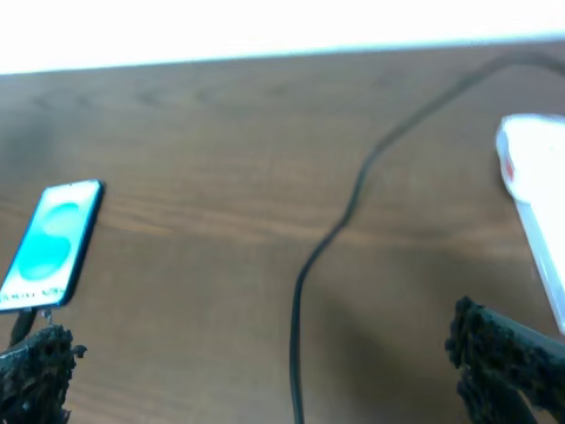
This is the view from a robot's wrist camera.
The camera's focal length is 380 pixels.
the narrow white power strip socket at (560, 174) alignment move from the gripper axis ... right: 23.3 centimeters and down: 2.1 centimeters
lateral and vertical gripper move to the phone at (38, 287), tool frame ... left: 19.3 centimeters and down: 14.0 centimeters
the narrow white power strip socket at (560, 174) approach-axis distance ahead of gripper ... 19.6 centimeters
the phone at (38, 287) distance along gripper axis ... 21.7 centimeters
